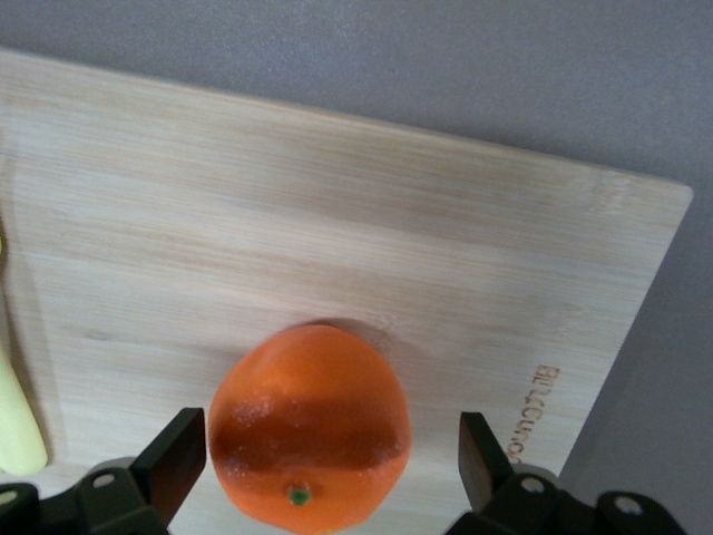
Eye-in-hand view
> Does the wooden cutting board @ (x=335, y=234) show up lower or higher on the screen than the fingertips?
higher
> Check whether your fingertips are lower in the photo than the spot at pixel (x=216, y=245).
yes
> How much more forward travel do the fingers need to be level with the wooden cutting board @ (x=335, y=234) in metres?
around 0.009 m
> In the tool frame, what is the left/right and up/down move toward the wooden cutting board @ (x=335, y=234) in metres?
right 0.001 m, up 0.076 m
